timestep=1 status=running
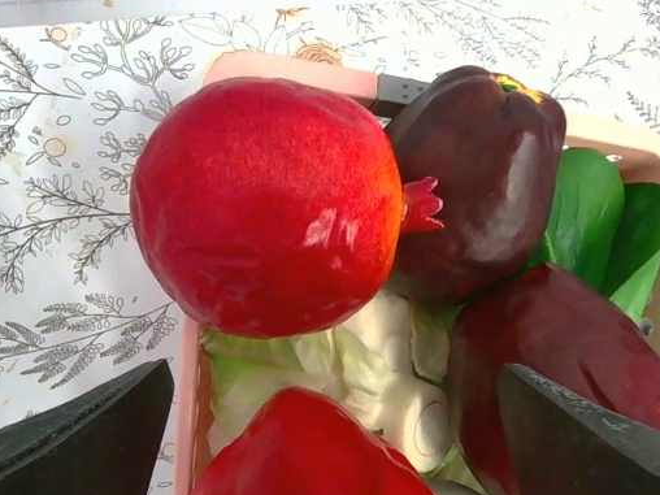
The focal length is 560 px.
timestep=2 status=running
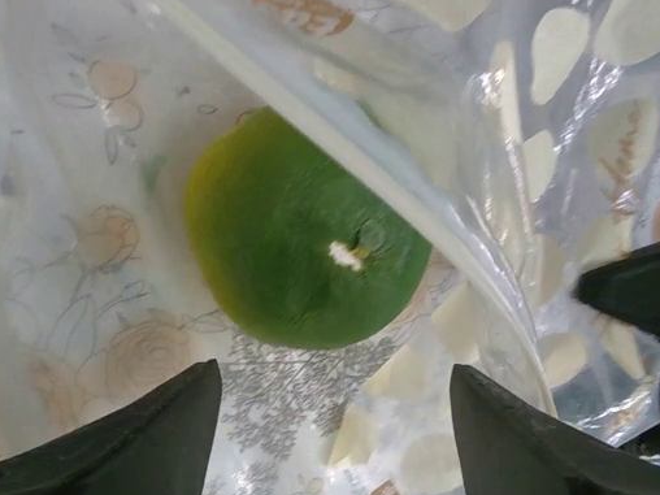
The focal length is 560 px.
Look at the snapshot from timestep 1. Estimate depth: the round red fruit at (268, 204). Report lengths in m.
about 0.13 m
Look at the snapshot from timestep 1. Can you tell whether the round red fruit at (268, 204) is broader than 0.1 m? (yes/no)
no
